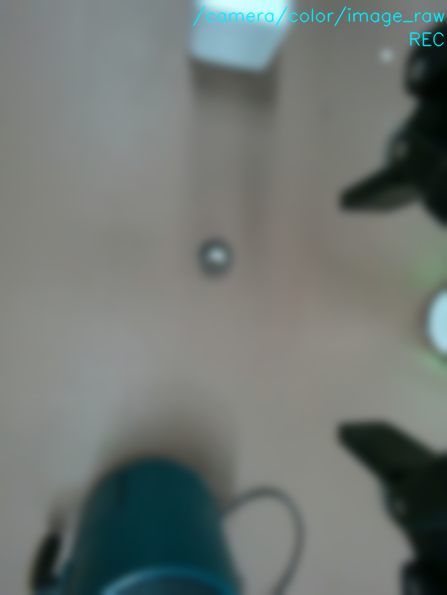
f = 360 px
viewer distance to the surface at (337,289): 689 millimetres.
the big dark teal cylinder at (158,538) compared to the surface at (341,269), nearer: The big dark teal cylinder at (158,538).
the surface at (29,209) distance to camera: 571 millimetres.
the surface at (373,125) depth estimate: 703 millimetres.
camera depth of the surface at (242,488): 651 millimetres.
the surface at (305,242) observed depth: 674 millimetres.
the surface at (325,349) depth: 685 millimetres.
